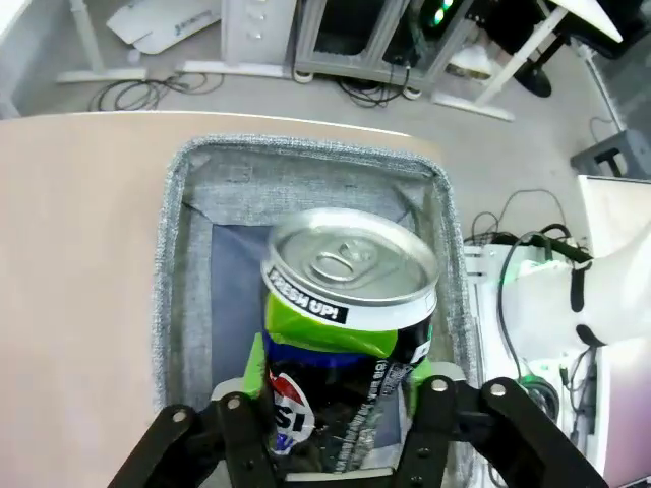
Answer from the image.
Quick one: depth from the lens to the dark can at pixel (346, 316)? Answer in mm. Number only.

96

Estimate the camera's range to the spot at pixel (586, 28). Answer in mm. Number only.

1235

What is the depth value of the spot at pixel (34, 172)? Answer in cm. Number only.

28.8

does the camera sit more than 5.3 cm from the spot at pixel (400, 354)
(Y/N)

Y

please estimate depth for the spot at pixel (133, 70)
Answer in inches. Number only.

48.7

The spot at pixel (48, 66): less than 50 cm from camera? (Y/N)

N

